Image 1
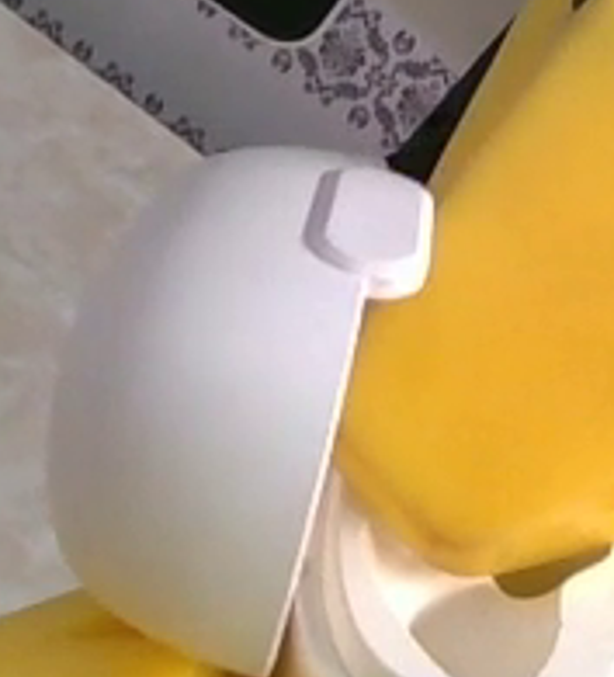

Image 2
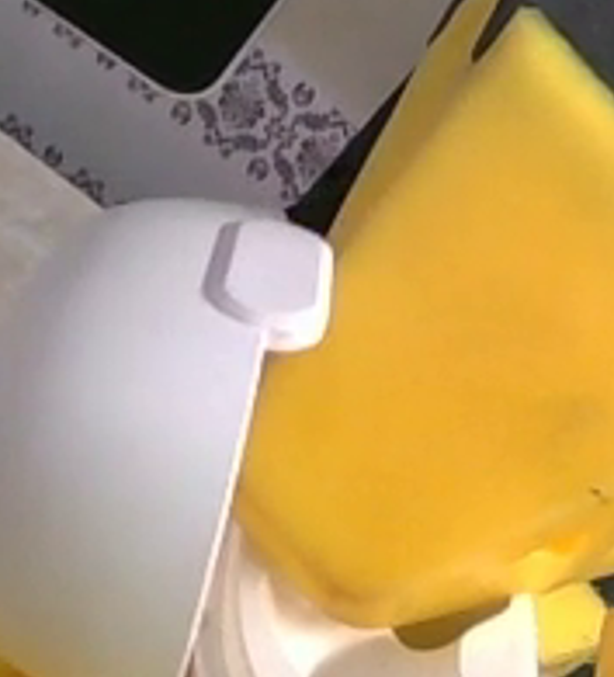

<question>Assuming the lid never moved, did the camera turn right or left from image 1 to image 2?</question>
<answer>right</answer>
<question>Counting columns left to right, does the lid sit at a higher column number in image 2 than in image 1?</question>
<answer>no</answer>
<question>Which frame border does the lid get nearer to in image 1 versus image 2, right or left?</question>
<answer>right</answer>
